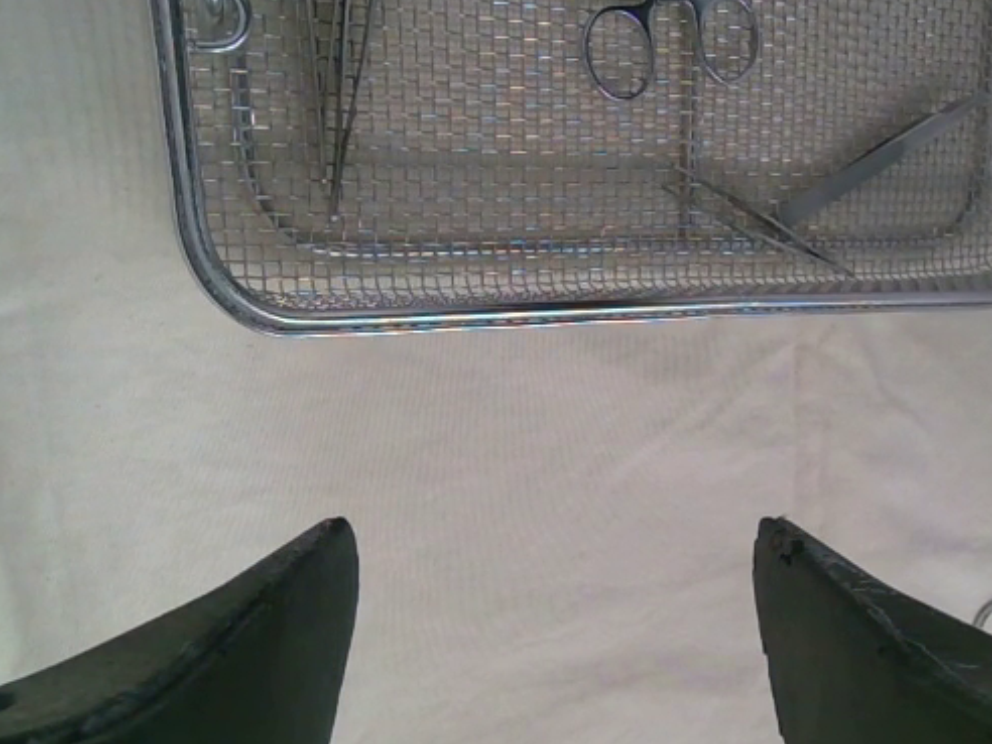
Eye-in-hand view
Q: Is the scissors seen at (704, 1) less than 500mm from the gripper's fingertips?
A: yes
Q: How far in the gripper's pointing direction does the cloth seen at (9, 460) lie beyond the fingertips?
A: 68mm
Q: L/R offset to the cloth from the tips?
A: 155mm left
